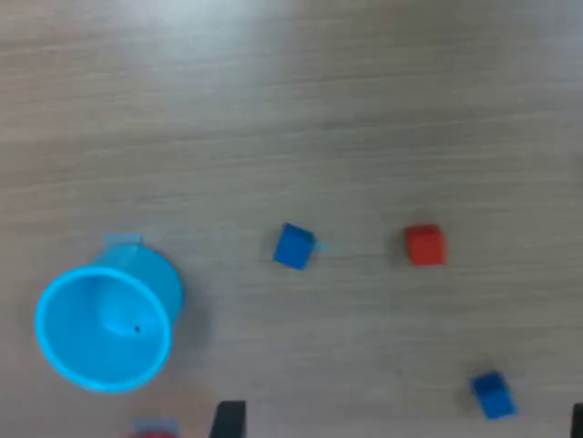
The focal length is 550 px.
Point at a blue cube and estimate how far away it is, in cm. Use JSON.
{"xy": [296, 244], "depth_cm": 43.5}
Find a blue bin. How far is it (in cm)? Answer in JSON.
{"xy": [106, 315], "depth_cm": 47.9}
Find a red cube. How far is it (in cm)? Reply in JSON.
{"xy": [425, 239], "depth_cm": 42.8}
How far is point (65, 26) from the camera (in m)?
0.425
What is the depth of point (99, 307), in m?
0.476
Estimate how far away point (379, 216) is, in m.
0.452
